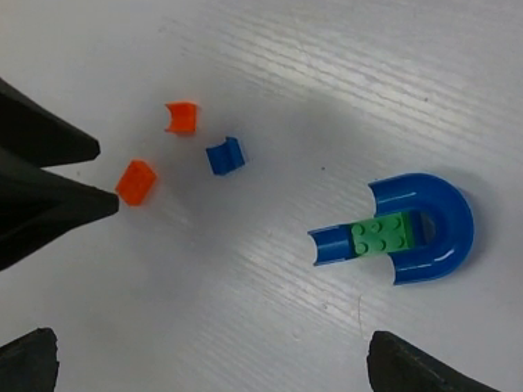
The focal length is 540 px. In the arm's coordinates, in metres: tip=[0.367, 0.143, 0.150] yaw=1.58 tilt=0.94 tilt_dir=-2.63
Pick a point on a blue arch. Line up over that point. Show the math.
Blue arch: pixel (419, 230)
Spot straight below the gripper: (378, 292)
Error right in the image ≈ 0.023 m
Error up in the image ≈ 0.030 m
Image right, in the arm's axes = (cos(yaw), sin(yaw)) = (cos(1.58), sin(1.58)) = (-0.009, 1.000)
Image up, in the arm's axes = (-sin(yaw), cos(yaw)) = (-1.000, -0.009)
Move = error right × image right + error up × image up = 0.023 × (-0.009, 1.000) + 0.030 × (-1.000, -0.009) = (-0.030, 0.023) m
Goal = tip + move = (0.367, 0.143) + (-0.030, 0.023) = (0.337, 0.166) m
Length of the move = √((-0.030)² + 0.023²) = 0.038 m
Lined up before moving (within 0.02 m)? 0.038 ≥ 0.02, so no
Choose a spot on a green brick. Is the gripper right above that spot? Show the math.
Green brick: pixel (385, 234)
Spot straight below the gripper: (378, 292)
Error right in the image ≈ 0.012 m
Error up in the image ≈ 0.029 m
Image right, in the arm's axes = (cos(yaw), sin(yaw)) = (cos(1.58), sin(1.58)) = (-0.009, 1.000)
Image up, in the arm's axes = (-sin(yaw), cos(yaw)) = (-1.000, -0.009)
Move = error right × image right + error up × image up = 0.012 × (-0.009, 1.000) + 0.029 × (-1.000, -0.009) = (-0.029, 0.012) m
Goal = tip + move = (0.367, 0.143) + (-0.029, 0.012) = (0.338, 0.155) m
Length of the move = √((-0.029)² + 0.012²) = 0.031 m
Lined up (within 0.02 m)? 0.031 ≥ 0.02, so no
